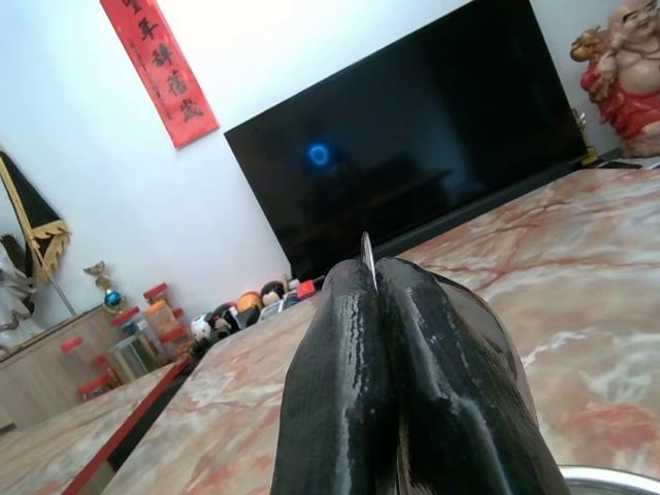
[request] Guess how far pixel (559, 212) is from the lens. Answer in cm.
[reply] 65.7 cm.
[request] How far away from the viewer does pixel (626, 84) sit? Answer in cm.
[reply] 124.2 cm.
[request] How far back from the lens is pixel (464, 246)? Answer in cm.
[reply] 72.7 cm.
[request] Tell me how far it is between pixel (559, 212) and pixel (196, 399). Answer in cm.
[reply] 66.0 cm.
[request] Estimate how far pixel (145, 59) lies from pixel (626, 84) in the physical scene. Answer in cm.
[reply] 164.4 cm.
